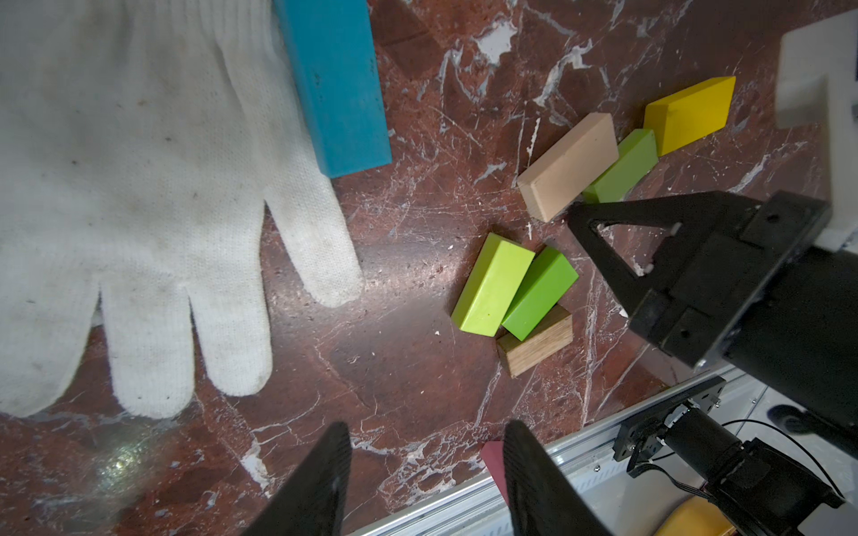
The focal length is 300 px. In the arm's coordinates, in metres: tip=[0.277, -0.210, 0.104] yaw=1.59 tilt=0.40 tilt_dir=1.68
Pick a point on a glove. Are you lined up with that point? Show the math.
Glove: pixel (138, 186)
Where the gripper would land: (364, 294)
Offset right in the image ≈ -0.080 m
Offset up in the image ≈ 0.065 m
Image right, in the arm's axes = (cos(yaw), sin(yaw)) = (cos(1.59), sin(1.59)) = (-0.019, 1.000)
Image up, in the arm's axes = (-sin(yaw), cos(yaw)) = (-1.000, -0.019)
Move = offset right × image right + offset up × image up = -0.080 × (-0.019, 1.000) + 0.065 × (-1.000, -0.019) = (-0.063, -0.081) m
Target = tip + move = (0.277, -0.210) + (-0.063, -0.081) = (0.214, -0.291) m
Length of the move = √((-0.063)² + (-0.081)²) = 0.103 m
Lined up (within 0.02 m)? 0.103 ≥ 0.02, so no
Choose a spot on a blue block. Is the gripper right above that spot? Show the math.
Blue block: pixel (334, 84)
Where the gripper would land: (364, 294)
Offset right in the image ≈ -0.007 m
Offset up in the image ≈ 0.096 m
Image right, in the arm's axes = (cos(yaw), sin(yaw)) = (cos(1.59), sin(1.59)) = (-0.019, 1.000)
Image up, in the arm's axes = (-sin(yaw), cos(yaw)) = (-1.000, -0.019)
Move = offset right × image right + offset up × image up = -0.007 × (-0.019, 1.000) + 0.096 × (-1.000, -0.019) = (-0.096, -0.009) m
Target = tip + move = (0.277, -0.210) + (-0.096, -0.009) = (0.181, -0.219) m
Length of the move = √((-0.096)² + (-0.009)²) = 0.096 m
Lined up (within 0.02 m)? 0.096 ≥ 0.02, so no
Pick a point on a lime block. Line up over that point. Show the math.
Lime block: pixel (491, 286)
Where the gripper would land: (364, 294)
Offset right in the image ≈ 0.076 m
Offset up in the image ≈ -0.003 m
Image right, in the arm's axes = (cos(yaw), sin(yaw)) = (cos(1.59), sin(1.59)) = (-0.019, 1.000)
Image up, in the arm's axes = (-sin(yaw), cos(yaw)) = (-1.000, -0.019)
Move = offset right × image right + offset up × image up = 0.076 × (-0.019, 1.000) + (-0.003) × (-1.000, -0.019) = (0.002, 0.076) m
Target = tip + move = (0.277, -0.210) + (0.002, 0.076) = (0.279, -0.134) m
Length of the move = √(0.002² + 0.076²) = 0.076 m
Lined up to begin with (within 0.02 m)? 0.076 ≥ 0.02, so no
